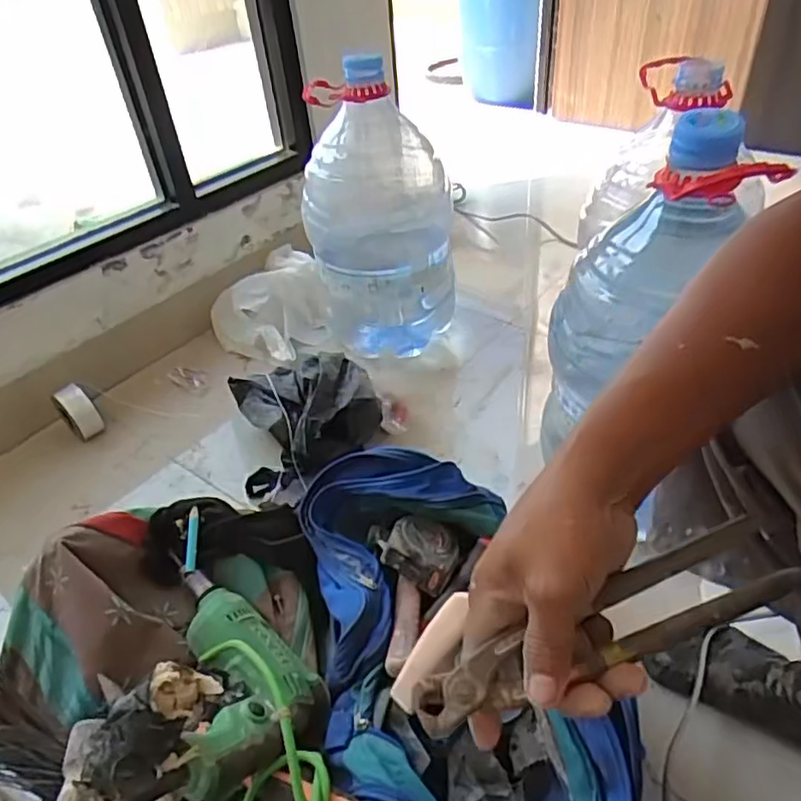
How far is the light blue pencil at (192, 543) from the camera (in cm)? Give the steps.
Edge pixels: (194, 506), (189, 573)
True span across the line of sight ≈ 7.2 cm
Span in pixels = sqrt((194 - 189)^2 + (573 - 506)^2) = 67 px
Focal length ≈ 630 px
Depth = focal length * true span / span in pixels = 630 * 7.2 / 67 = 67.7 cm
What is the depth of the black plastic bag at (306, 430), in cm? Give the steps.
Edge pixels: (235, 402), (381, 402)
True span across the line of sight ≈ 21.6 cm
Span in pixels = 381 - 235 = 146 px
Depth = focal length * true span / span in pixels = 630 * 21.6 / 146 = 93.2 cm
